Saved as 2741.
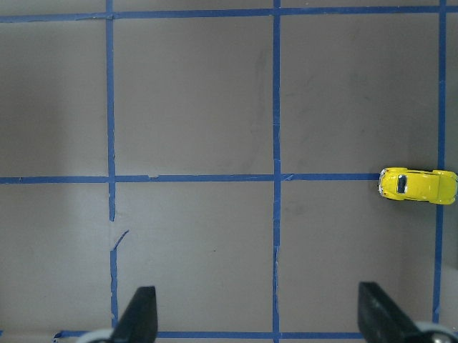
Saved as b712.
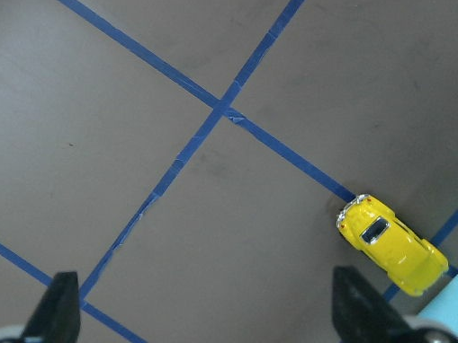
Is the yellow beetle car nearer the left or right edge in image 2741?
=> right
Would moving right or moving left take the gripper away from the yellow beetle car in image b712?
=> left
